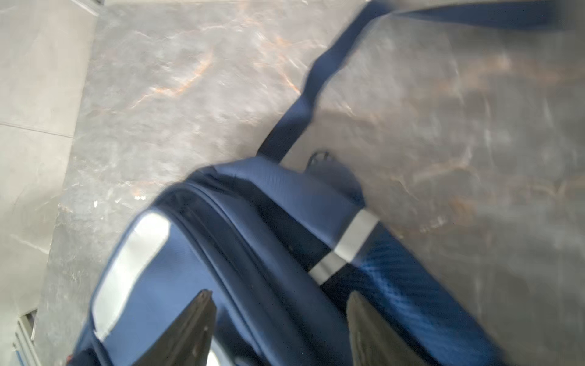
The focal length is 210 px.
Question: Pick the farther one: point (372, 316) or point (455, 244).
Answer: Point (455, 244) sits farther back.

Question: Give the depth of point (90, 218) relative to the camera.
Answer: I'd say 37.4 centimetres.

Question: From point (371, 101), how far is point (90, 218)?
Answer: ~48.5 centimetres

Question: Say whether point (171, 213) is located less than 9 centimetres from the camera that shot this.
Answer: No.

Question: Please verify whether the lens is less than 7 centimetres from point (483, 49).
Answer: No.

Question: distance from point (171, 213) to point (455, 244)?
Answer: 20.7 centimetres

Question: What is the true 3D distance from point (372, 316) to point (523, 87)?
Answer: Approximately 17.1 centimetres.

Question: Quick one: depth of point (371, 101)?
Answer: Close to 17.3 centimetres.

